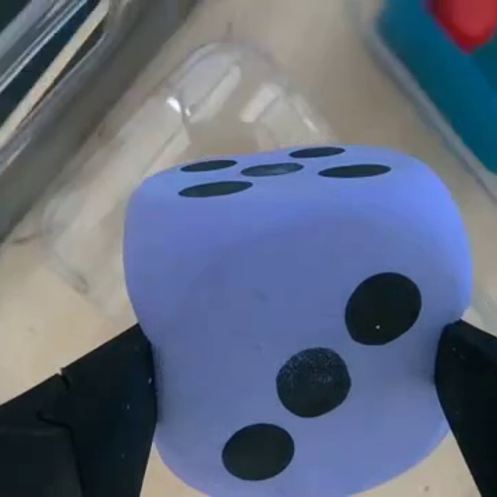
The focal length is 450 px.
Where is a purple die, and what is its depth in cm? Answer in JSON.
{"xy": [297, 257], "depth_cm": 8.5}
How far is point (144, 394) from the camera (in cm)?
8.6
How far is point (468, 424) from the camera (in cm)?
8.8
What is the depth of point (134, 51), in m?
0.193
